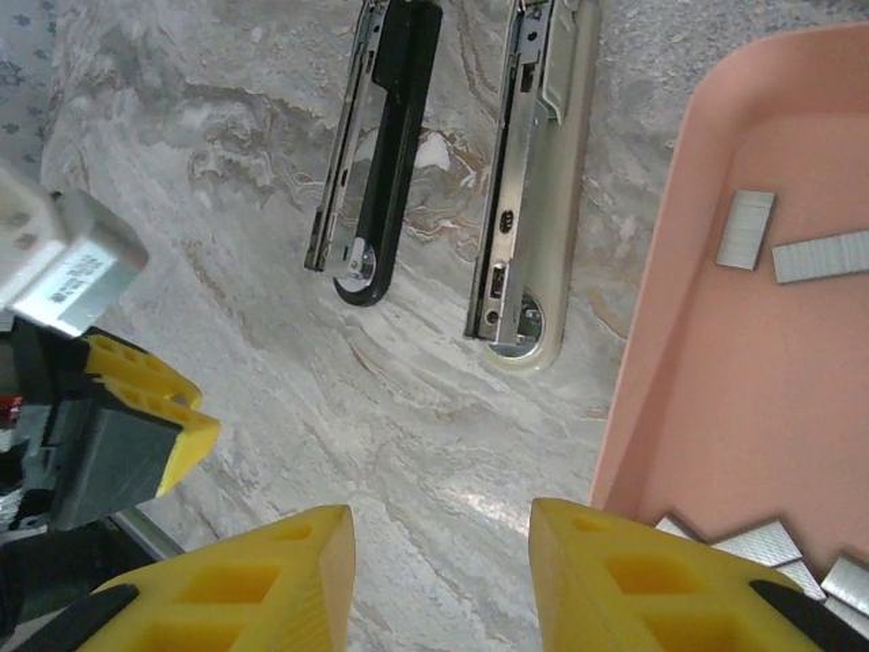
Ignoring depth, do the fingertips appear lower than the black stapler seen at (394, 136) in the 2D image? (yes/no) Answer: Yes.
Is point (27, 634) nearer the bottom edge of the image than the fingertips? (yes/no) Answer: Yes.
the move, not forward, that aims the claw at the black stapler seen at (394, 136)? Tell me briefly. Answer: 2 centimeters left and 5 centimeters up.
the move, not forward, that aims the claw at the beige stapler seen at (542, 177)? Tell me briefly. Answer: 4 centimeters right and 4 centimeters up.
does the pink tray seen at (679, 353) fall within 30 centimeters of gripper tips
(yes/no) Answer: Yes
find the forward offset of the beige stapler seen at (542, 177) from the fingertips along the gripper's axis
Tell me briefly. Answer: Still 14 centimeters.
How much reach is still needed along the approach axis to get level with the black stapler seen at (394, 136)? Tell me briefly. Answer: Still 21 centimeters.
